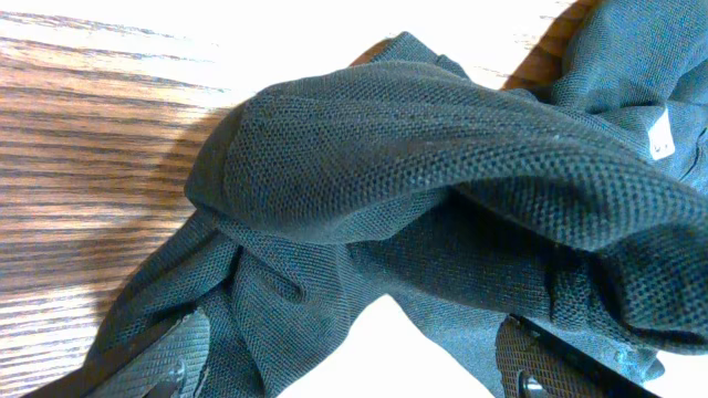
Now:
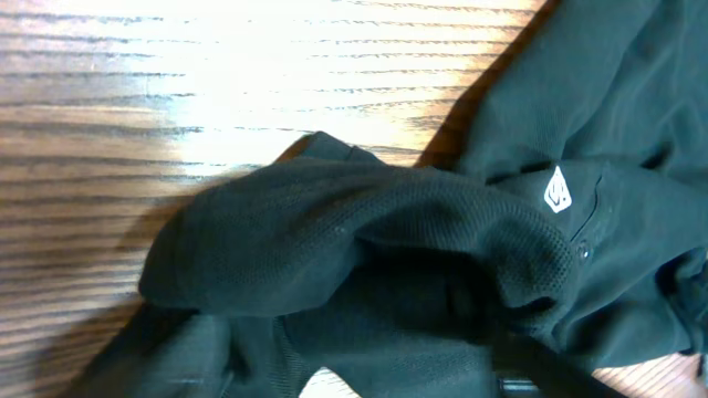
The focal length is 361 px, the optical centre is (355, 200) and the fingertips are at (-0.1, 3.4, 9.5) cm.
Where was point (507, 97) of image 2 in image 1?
[623, 14]
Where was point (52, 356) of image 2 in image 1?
[109, 248]
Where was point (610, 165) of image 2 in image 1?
out of view
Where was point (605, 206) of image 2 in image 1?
[706, 162]
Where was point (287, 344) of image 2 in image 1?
[347, 269]
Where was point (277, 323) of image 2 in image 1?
[338, 245]
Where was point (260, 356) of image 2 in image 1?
[316, 278]
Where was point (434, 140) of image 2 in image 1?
[524, 64]
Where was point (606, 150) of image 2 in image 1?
out of view
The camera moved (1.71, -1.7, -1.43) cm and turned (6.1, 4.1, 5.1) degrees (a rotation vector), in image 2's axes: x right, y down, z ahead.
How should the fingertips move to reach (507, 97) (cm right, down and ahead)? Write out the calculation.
Match in image 1: (623, 14)
Lens distortion: small
Corrected for the turn = (623, 14) rotated by (-6.1, -4.1, -5.1) degrees = (559, 48)
Shift in x = 559 - 507 = 52 px
Pixels from centre = 559 - 355 = 204 px
Depth = (focal length · move right - pixels from centre · move ahead) / shift = (361 · 1.71 - 204 · (-1.43)) / 52 = (617.31 - (-291.72)) / 52 = 909.03 / 52 = 17.5 cm
Right of the camera = (x - centre x) · depth / focal length = (507 - 355) · 17.5 / 361 = 7.4 cm
Down from the camera = (y - centre y) · depth / focal length = (97 - 200) · 17.5 / 361 = -5.0 cm
Offset = (right, down, depth) - fingertips = (7.4, -5.0, 17.5) - (-0.1, 3.4, 9.5) = (7.5, -8.4, 8.0) cm
Would closing now pinch that exact spot? no
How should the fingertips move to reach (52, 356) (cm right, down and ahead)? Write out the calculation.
Match in image 1: (109, 248)
Lens distortion: small
Corrected for the turn = (109, 248) rotated by (-6.1, -4.1, -5.1) degrees = (70, 316)
Shift in y = 316 - 356 = -40 px
Pixels from centre = 316 - 200 = 116 px
Depth = (focal length · move down - pixels from centre · move ahead) / shift = (361 · (-1.7) - 116 · (-1.43)) / (-40) = (-613.7 - (-165.88)) / (-40) = -447.82 / (-40) = 11.2 cm
Right of the camera = (x - centre x) · depth / focal length = (52 - 355) · 11.2 / 361 = -9.4 cm
Down from the camera = (y - centre y) · depth / focal length = (356 - 200) · 11.2 / 361 = 4.8 cm
Offset = (right, down, depth) - fingertips = (-9.4, 4.8, 11.2) - (-0.1, 3.4, 9.5) = (-9.3, 1.4, 1.7) cm
Would closing now pinch that exact spot? no
